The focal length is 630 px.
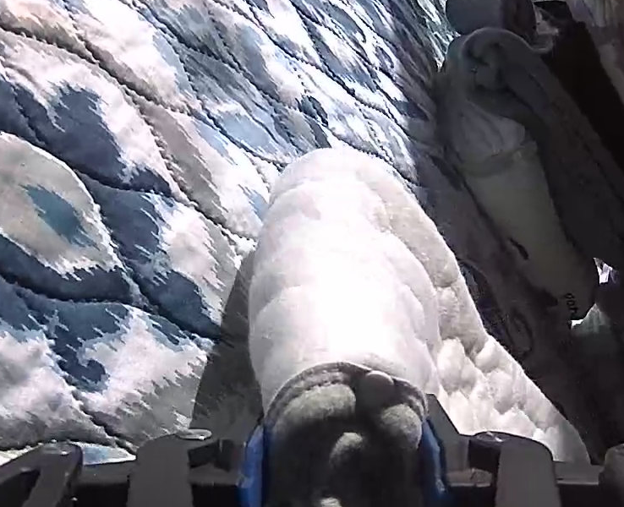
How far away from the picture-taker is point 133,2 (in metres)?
0.248

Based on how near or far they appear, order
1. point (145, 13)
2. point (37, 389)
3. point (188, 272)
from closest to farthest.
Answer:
1. point (37, 389)
2. point (188, 272)
3. point (145, 13)

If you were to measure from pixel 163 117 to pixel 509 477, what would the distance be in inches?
7.51

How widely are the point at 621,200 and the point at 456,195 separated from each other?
0.165 meters

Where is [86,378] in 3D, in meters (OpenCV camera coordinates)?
(-0.064, 0.035, 0.167)

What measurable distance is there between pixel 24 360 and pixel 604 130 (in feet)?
1.551

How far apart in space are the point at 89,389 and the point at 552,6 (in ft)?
1.603

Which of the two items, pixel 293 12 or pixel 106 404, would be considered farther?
pixel 293 12

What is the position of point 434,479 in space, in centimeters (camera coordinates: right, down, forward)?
(2.1, 4.0, 10.4)

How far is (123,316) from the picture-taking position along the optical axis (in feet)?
0.611

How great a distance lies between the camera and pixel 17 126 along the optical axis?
0.584 feet

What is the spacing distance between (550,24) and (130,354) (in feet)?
1.379

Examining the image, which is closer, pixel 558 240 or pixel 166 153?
pixel 166 153

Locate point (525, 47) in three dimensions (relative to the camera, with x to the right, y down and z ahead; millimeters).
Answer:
(158, -154, 434)

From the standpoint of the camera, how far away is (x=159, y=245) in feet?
0.684

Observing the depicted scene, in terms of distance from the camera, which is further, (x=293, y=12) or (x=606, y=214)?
(x=606, y=214)

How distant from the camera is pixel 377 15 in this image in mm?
469

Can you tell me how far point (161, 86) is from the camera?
238 millimetres

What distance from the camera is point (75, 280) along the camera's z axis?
0.176m

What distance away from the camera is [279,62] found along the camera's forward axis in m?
0.325

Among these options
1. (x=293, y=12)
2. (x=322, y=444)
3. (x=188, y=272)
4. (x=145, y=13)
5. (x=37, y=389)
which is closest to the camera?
(x=322, y=444)

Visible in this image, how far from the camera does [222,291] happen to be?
224mm
